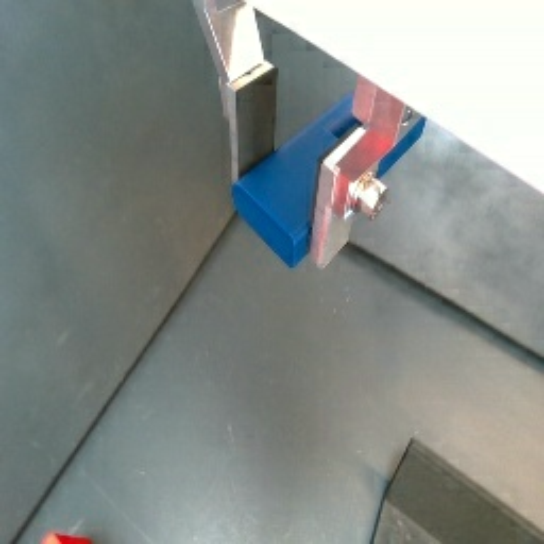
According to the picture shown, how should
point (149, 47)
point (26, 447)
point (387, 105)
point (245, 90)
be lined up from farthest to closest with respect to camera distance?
point (149, 47) > point (26, 447) > point (245, 90) > point (387, 105)

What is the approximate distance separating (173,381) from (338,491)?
0.144m

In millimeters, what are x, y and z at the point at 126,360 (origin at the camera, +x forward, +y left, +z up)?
(268, 113, -52)

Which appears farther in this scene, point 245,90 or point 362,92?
point 245,90

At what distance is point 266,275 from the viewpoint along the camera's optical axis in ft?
1.054

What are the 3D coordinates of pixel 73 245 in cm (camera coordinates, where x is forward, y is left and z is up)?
(24.4, 14.2, 1.6)

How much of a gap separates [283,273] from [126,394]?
159 millimetres

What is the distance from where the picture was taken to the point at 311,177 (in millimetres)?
147

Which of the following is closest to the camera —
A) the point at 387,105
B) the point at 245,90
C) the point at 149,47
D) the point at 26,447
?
the point at 387,105

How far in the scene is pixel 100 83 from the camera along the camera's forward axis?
0.257m

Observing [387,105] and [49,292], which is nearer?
[387,105]

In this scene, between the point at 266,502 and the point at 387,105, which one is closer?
the point at 387,105

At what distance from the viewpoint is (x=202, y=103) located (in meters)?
0.317

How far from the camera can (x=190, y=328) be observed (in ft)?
0.969

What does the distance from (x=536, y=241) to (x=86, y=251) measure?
36.4cm

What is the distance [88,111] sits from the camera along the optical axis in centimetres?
25.1

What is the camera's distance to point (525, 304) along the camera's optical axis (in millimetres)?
283

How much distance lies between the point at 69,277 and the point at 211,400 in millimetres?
128

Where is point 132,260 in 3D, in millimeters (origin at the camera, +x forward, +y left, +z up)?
(272, 109, 9)

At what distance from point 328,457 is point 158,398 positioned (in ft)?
0.456

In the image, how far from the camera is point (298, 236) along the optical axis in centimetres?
13.1

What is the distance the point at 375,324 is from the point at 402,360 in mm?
33

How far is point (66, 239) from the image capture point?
0.241m
